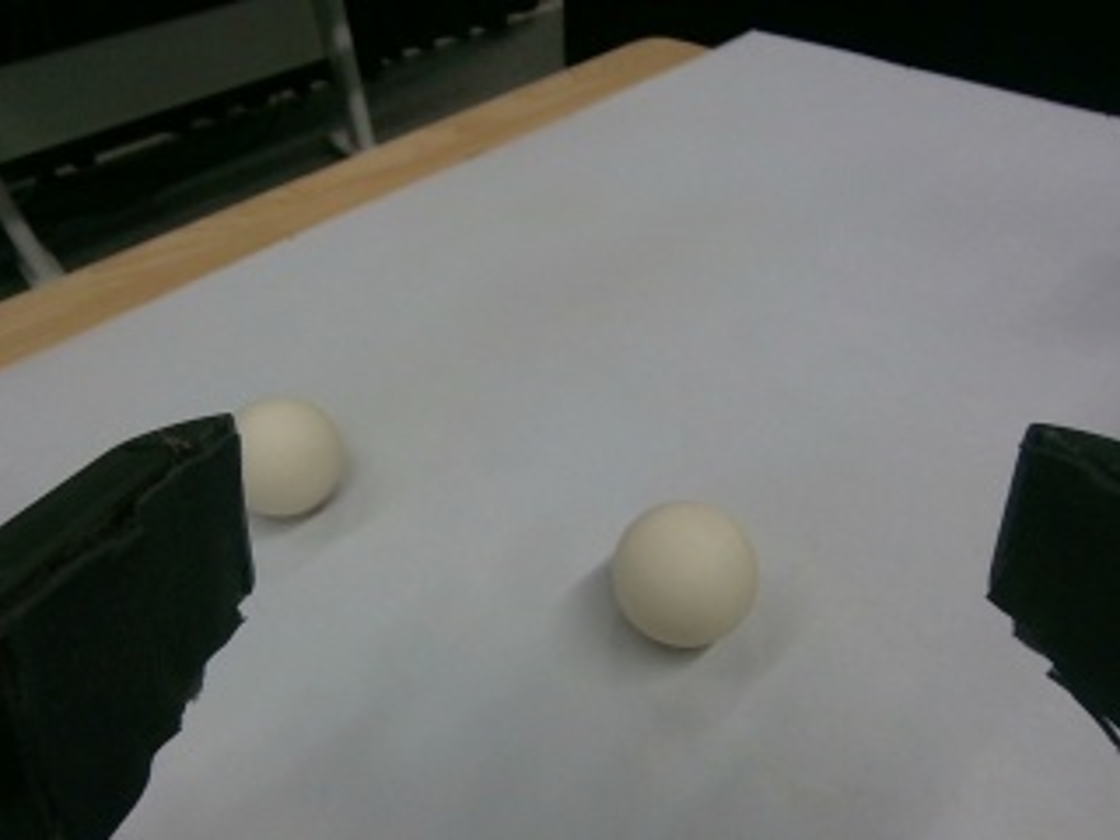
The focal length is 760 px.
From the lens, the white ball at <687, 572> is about 19.7 centimeters away.
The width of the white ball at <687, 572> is 3.8 centimeters.
